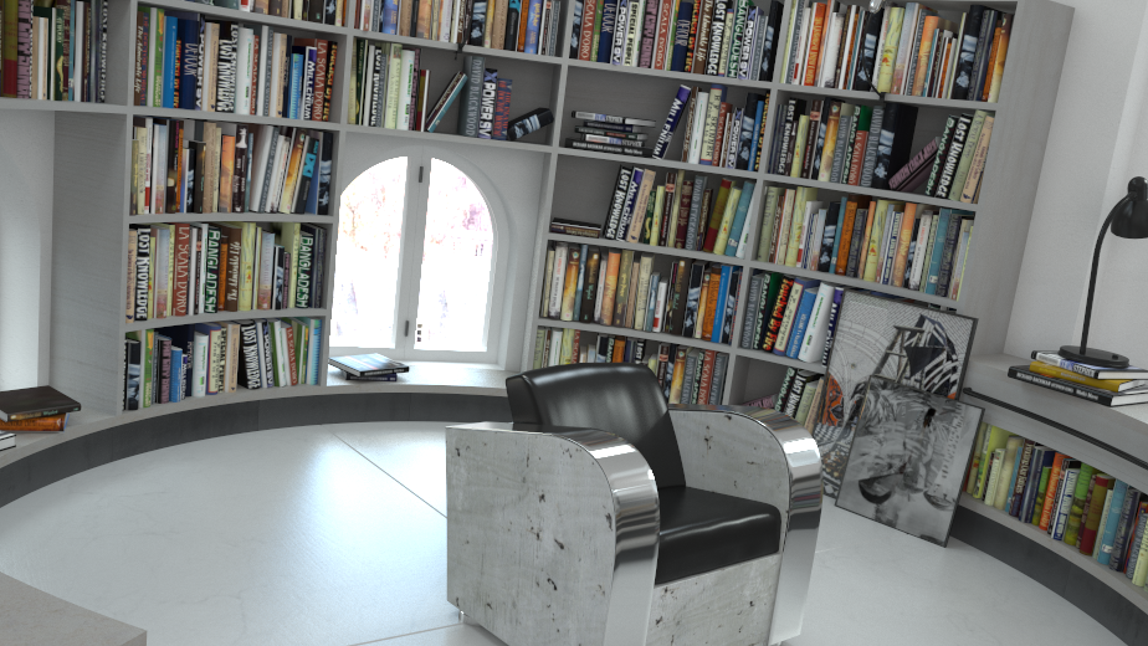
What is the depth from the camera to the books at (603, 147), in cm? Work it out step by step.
Edges: (564, 142), (651, 153)
True size parallel to the image plane: about 40.0 cm
Size in the image = sqrt((651 - 564)^2 + (153 - 142)^2) = 88 px
Focal length: about 1100 px
Depth = focal length * true size / size in the image = 1100 * 40.0 / 88 = 500.0 cm
